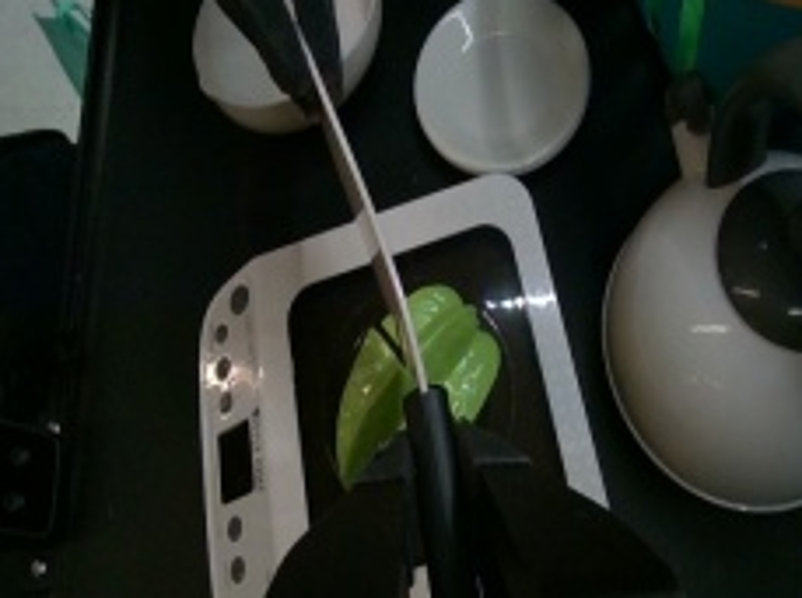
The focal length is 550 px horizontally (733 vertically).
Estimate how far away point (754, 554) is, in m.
0.25
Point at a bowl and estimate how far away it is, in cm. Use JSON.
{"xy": [236, 68], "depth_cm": 34.9}
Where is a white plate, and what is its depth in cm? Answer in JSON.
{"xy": [502, 78], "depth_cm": 33.3}
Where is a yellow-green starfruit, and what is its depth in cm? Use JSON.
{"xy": [443, 365], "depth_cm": 22.9}
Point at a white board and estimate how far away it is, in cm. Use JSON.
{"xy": [292, 323], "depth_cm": 28.3}
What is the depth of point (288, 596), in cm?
7.6
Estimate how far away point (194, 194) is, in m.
0.35
